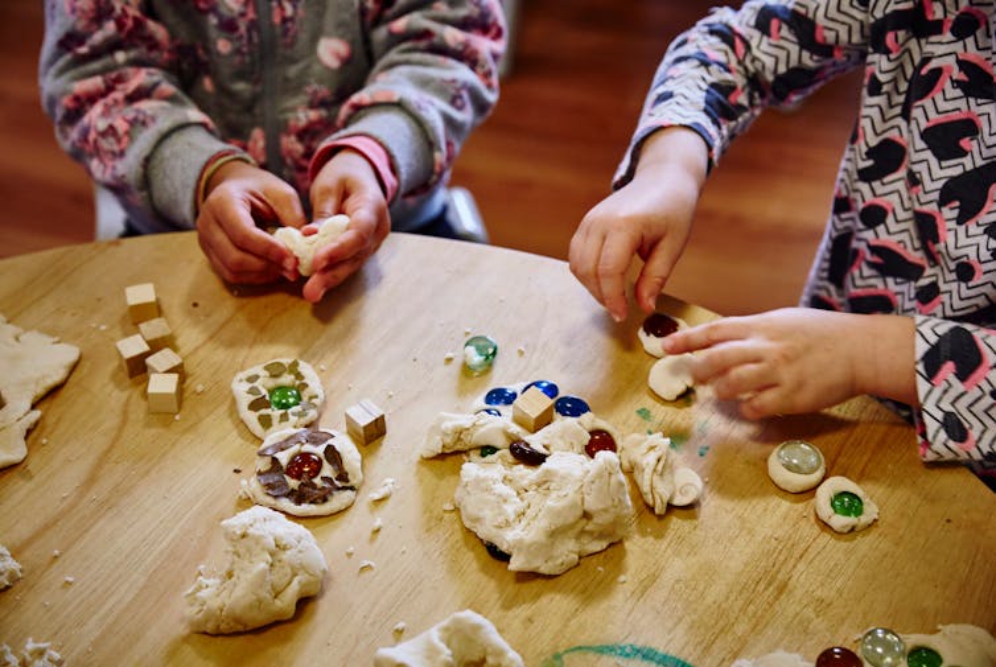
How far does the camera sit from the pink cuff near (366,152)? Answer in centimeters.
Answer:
87.9 centimeters
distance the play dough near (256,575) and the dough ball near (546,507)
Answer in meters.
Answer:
0.150 meters
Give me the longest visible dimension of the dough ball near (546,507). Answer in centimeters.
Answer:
9.1 centimeters
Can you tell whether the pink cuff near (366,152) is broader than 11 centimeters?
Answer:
no
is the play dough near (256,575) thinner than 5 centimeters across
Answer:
no
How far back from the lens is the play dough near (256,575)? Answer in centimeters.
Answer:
65.5 centimeters
